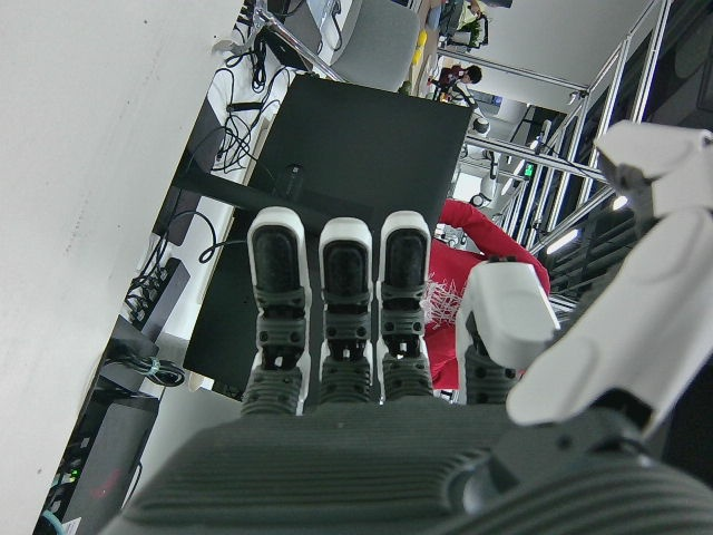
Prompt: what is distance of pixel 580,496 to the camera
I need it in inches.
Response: 3.3 inches.

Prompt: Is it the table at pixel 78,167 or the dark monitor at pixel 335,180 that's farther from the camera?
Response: The dark monitor.

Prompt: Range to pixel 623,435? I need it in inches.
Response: 3.6 inches.

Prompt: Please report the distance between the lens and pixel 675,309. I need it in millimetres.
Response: 104 millimetres.

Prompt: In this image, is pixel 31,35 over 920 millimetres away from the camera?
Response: Nope.

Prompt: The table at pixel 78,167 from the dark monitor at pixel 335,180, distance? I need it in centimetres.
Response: 39.6 centimetres.

